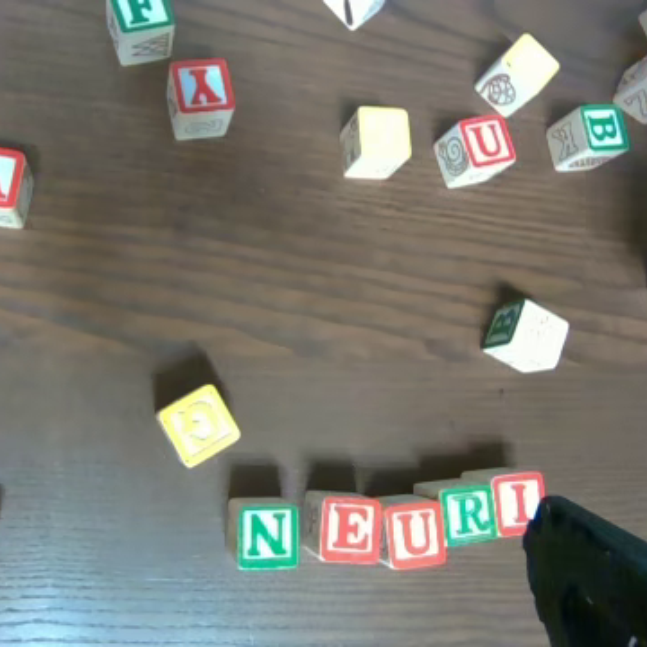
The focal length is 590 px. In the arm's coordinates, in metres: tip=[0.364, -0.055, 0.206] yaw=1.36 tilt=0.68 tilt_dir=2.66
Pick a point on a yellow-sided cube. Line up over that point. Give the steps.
Yellow-sided cube: at (196, 423)
Going straight down, the gripper lands at: (149, 468)
Error right in the image: about 0.020 m
Error up in the image: about 0.022 m
Image right, in the arm's axes = (cos(yaw), sin(yaw)) = (cos(1.36), sin(1.36)) = (0.209, 0.978)
Image up, in the arm's axes = (-sin(yaw), cos(yaw)) = (-0.978, 0.209)
Move = error right * image right + error up * image up = 0.020 * (0.209, 0.978) + 0.022 * (-0.978, 0.209) = (-0.017, 0.024) m
Target = tip + move = (0.364, -0.055) + (-0.017, 0.024) = (0.347, -0.031) m
Length of the move = sqrt((-0.017)^2 + 0.024^2) = 0.029 m
Already lined up (within 0.02 m)? 0.029 >= 0.02, so no
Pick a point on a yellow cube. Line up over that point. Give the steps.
Yellow cube: at (525, 69)
Going straight down, the gripper lands at: (149, 468)
Error right in the image: about 0.213 m
Error up in the image: about 0.234 m
Image right, in the arm's axes = (cos(yaw), sin(yaw)) = (cos(1.36), sin(1.36)) = (0.209, 0.978)
Image up, in the arm's axes = (-sin(yaw), cos(yaw)) = (-0.978, 0.209)
Move = error right * image right + error up * image up = 0.213 * (0.209, 0.978) + 0.234 * (-0.978, 0.209) = (-0.184, 0.257) m
Target = tip + move = (0.364, -0.055) + (-0.184, 0.257) = (0.180, 0.202) m
Length of the move = sqrt((-0.184)^2 + 0.257^2) = 0.316 m
Already lined up (within 0.02 m)? 0.316 >= 0.02, so no
